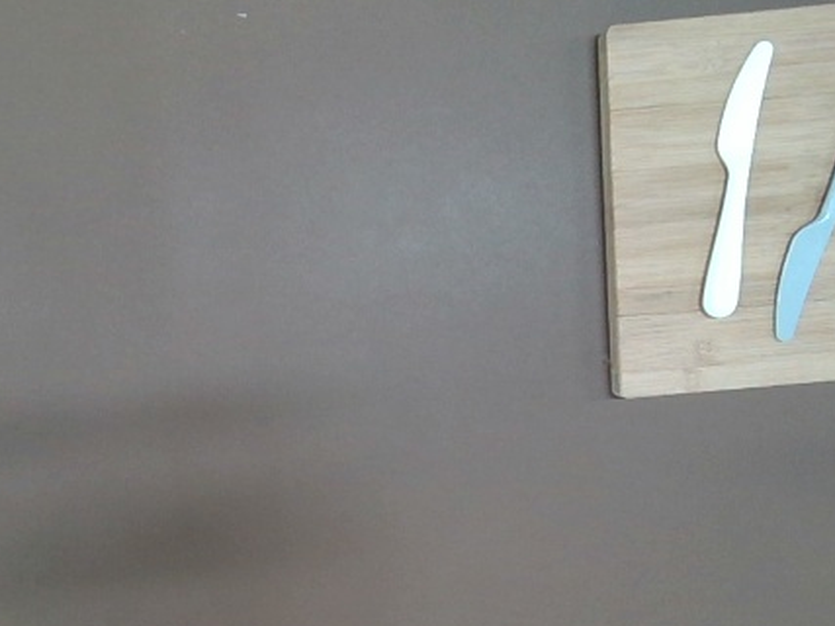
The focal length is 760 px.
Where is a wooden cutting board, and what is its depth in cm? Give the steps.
Position in the image: (667, 73)
Endpoints: (767, 12), (783, 381)
Size in pixels = √((783 - 767)² + (381 - 12)²) = 369 px
True size ≈ 23.5 cm
Distance = focal length × true size / size in pixels = 760 × 23.5 / 369 = 48.4 cm
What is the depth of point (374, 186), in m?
0.497
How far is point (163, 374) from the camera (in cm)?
51.4
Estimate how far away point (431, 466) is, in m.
0.523
